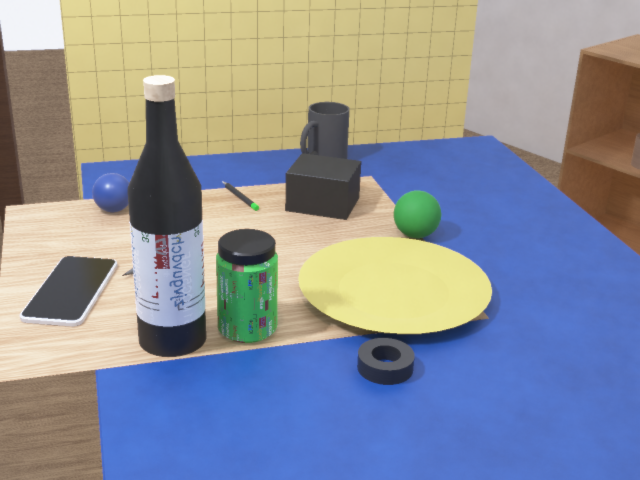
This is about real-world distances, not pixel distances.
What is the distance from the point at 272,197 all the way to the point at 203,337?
1.332 feet

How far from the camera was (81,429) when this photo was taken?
7.355 ft

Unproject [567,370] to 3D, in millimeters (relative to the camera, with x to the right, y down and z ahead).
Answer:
(272, 143, 969)

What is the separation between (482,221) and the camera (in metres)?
1.30

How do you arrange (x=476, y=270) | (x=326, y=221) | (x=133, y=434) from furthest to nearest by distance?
(x=326, y=221) > (x=476, y=270) > (x=133, y=434)

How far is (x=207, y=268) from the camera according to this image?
114.6 cm

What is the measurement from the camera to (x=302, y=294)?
109.5 centimetres

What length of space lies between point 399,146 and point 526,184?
247mm

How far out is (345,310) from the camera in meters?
1.04

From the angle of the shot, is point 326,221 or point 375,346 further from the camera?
point 326,221

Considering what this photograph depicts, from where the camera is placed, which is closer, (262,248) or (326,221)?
(262,248)

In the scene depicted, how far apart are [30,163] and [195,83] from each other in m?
2.40

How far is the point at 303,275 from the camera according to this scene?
1106 millimetres

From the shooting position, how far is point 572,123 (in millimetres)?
2470

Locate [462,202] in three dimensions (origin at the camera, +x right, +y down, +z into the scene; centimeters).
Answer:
(21.9, -5.8, 135.7)

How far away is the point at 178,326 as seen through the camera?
0.95 m

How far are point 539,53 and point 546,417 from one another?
324.1 cm

